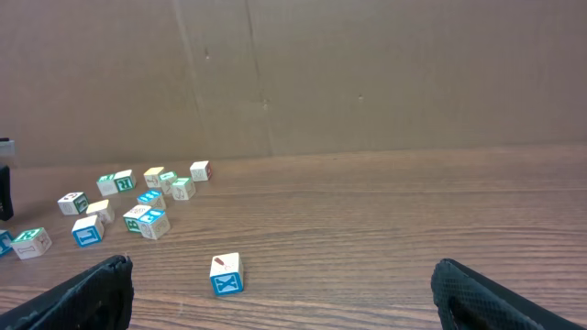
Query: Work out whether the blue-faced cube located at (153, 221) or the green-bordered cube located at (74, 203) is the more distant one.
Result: the green-bordered cube
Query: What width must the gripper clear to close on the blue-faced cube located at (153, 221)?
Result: 4.2 centimetres
